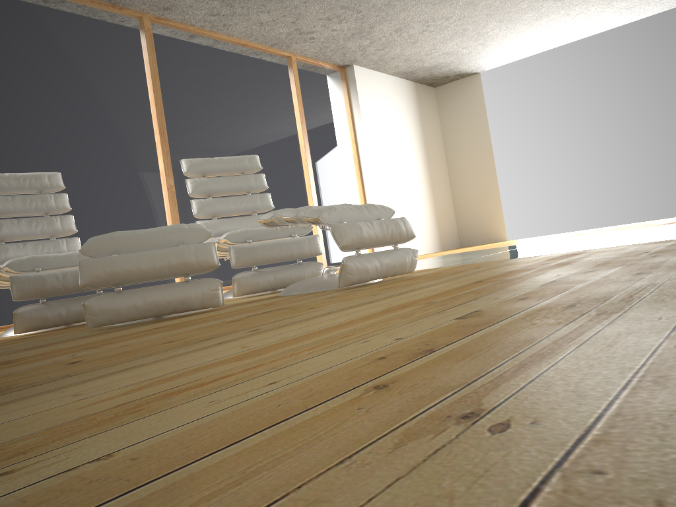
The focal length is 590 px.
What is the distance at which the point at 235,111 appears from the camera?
570 cm

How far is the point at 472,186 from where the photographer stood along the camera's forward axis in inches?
338

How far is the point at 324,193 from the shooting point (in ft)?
21.7

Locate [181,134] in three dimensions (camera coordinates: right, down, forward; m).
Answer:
(-1.38, -0.89, 5.14)

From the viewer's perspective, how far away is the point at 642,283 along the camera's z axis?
4.07 feet

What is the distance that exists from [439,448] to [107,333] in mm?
1999

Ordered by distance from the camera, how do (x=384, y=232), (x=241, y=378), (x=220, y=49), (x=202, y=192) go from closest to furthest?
1. (x=241, y=378)
2. (x=384, y=232)
3. (x=202, y=192)
4. (x=220, y=49)

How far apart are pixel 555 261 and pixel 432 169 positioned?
20.1ft

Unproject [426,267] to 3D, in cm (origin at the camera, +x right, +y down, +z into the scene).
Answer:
(55, 20, 362)

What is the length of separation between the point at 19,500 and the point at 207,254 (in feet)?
6.83

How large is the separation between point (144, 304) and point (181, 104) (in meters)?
3.18

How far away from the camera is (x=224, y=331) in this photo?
1569 millimetres

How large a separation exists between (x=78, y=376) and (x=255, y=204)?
9.57ft

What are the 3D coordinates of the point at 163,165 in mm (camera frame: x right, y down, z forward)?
(-1471, -595, 4931)

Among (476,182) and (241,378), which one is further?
(476,182)

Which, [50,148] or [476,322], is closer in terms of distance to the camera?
[476,322]

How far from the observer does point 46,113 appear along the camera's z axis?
421 cm

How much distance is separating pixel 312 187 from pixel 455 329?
5497mm

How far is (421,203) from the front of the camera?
8.03 meters

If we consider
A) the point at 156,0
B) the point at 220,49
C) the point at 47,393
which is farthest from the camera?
the point at 220,49

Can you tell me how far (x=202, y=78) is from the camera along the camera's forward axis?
543 centimetres

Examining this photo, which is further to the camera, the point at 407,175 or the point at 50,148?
the point at 407,175

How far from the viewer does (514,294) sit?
140 centimetres
